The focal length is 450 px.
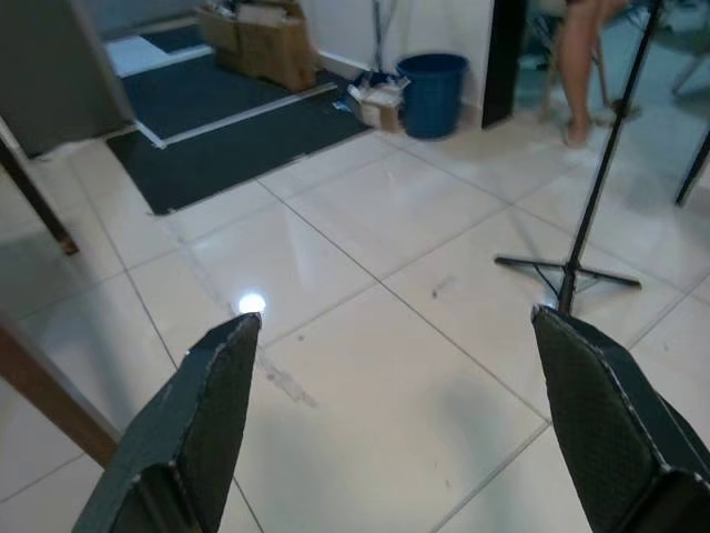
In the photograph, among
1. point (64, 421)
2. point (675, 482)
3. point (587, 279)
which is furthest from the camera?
point (587, 279)

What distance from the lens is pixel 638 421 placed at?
71 millimetres

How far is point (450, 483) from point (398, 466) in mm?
100

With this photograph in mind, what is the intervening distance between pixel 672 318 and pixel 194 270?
4.065 feet

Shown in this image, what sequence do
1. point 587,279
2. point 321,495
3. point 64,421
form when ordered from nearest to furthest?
point 64,421
point 321,495
point 587,279

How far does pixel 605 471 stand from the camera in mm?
78

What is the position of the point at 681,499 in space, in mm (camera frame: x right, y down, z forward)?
(45, 33, 65)

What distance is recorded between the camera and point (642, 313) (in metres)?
1.089

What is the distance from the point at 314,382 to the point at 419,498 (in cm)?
32.6

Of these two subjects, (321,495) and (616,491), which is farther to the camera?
(321,495)

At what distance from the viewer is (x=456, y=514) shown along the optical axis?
815 mm

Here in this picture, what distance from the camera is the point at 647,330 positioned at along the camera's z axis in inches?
41.45

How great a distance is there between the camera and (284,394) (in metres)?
1.007

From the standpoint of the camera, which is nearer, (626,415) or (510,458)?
(626,415)

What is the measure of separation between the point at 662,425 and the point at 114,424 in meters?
1.104

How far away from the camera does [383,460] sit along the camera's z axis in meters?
0.890

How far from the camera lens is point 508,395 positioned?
96.4 centimetres

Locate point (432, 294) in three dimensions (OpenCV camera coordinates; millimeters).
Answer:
(189, 75, 1190)

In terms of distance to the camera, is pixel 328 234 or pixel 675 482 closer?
pixel 675 482

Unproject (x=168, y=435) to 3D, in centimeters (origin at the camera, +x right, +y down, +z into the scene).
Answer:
(-2.8, 2.5, 6.8)

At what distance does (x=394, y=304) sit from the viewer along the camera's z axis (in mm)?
1178

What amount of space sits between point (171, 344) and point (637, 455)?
1.183 meters

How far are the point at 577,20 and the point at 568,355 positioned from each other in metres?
1.728
